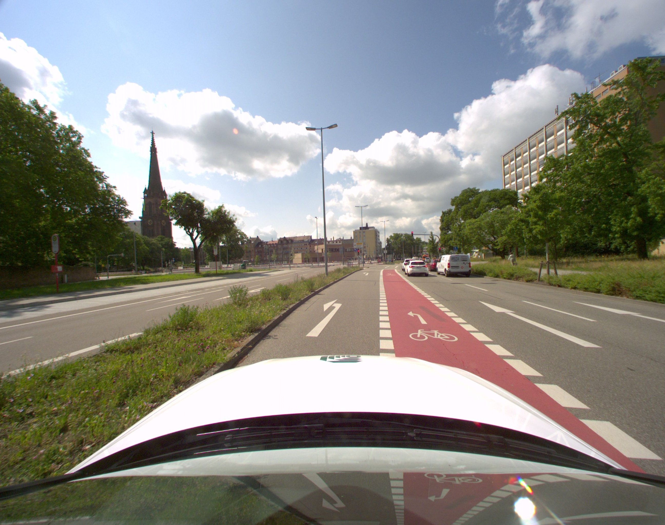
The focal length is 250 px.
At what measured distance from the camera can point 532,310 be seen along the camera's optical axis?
23.5 ft

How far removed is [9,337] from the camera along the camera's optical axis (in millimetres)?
6264

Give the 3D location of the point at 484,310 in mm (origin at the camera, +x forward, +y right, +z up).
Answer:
(7444, 4417, -1449)

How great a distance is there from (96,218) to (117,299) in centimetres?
3051

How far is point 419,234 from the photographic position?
40573 millimetres

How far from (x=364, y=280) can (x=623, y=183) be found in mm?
22563

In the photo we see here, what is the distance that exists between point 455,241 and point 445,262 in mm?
8415

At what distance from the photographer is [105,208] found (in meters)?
35.2

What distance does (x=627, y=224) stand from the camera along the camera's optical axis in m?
18.2

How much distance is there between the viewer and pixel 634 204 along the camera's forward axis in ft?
59.1

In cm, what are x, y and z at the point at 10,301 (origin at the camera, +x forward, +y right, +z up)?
(1276, -1675, -203)

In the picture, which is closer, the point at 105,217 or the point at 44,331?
the point at 44,331

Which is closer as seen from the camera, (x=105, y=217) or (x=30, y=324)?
(x=30, y=324)

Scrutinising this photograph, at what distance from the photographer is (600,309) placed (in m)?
7.20

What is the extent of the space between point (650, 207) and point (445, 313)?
71.1 feet

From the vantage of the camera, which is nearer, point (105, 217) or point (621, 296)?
point (621, 296)

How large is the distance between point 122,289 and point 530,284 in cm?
2557

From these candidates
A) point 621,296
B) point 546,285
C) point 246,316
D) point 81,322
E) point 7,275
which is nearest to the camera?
point 246,316

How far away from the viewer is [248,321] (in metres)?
5.09

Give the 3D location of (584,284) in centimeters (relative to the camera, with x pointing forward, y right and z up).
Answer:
(1043, 1036, -96)

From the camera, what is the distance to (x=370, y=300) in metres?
9.50

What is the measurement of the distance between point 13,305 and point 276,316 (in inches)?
560

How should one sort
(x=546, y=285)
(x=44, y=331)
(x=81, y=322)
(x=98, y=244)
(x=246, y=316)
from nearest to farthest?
(x=246, y=316), (x=44, y=331), (x=81, y=322), (x=546, y=285), (x=98, y=244)
